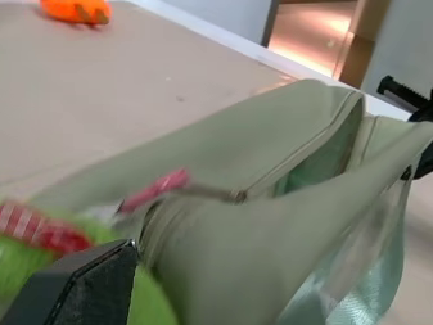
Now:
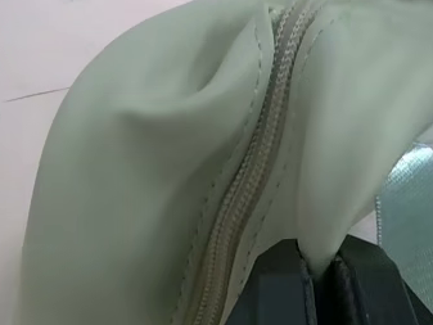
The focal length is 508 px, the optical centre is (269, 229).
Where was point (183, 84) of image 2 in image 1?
hidden
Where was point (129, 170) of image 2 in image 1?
hidden
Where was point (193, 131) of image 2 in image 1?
hidden
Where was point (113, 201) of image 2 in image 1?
hidden
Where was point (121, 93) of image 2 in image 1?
hidden
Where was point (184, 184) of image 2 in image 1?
hidden
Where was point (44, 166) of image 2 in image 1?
out of view
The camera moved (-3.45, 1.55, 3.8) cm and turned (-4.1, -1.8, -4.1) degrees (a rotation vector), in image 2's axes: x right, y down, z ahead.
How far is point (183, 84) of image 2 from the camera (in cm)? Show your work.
Match in image 1: hidden, so can't triangulate
Estimated depth ~ 10.8 cm
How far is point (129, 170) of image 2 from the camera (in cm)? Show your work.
Match in image 1: hidden, so can't triangulate
Estimated depth ~ 10.7 cm
